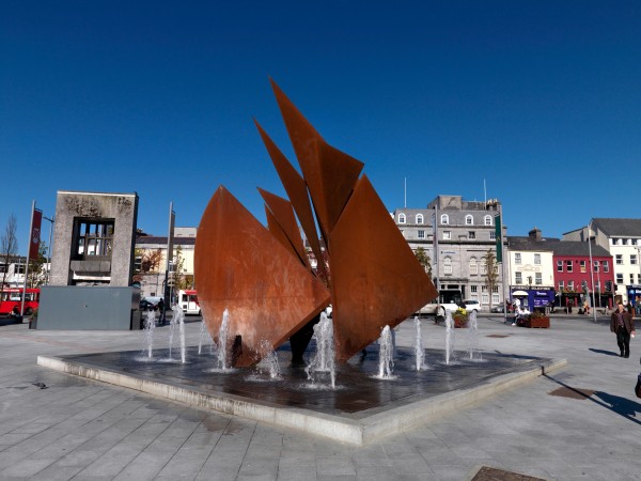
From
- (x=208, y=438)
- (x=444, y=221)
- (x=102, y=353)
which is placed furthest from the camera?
(x=444, y=221)

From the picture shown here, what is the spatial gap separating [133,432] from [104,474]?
1.43 metres

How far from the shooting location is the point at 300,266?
8.88 m

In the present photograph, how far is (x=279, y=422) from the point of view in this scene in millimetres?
5945

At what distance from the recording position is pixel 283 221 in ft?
39.6

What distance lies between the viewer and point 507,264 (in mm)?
60375

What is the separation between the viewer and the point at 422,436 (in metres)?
5.61

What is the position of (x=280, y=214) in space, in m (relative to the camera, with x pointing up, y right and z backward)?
(0.72, -1.10, -12.11)

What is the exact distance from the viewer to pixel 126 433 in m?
5.57

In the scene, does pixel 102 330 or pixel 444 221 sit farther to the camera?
pixel 444 221

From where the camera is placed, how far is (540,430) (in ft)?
19.5

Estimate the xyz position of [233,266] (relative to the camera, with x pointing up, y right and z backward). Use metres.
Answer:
(-0.58, -1.94, -9.88)

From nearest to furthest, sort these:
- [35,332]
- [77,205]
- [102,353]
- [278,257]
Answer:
[278,257], [102,353], [35,332], [77,205]

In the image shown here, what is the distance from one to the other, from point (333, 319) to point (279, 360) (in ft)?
11.6

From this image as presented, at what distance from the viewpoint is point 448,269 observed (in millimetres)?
60781

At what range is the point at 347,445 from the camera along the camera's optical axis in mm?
5238

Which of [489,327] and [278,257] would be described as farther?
[489,327]

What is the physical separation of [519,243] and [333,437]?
63727mm

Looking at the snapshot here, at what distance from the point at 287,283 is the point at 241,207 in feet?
6.89

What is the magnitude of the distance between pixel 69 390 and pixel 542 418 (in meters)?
8.10

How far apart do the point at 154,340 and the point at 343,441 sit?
14.8 metres

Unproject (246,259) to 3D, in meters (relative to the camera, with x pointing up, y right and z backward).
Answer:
(-0.41, -1.62, -9.67)

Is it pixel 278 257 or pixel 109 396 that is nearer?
pixel 109 396
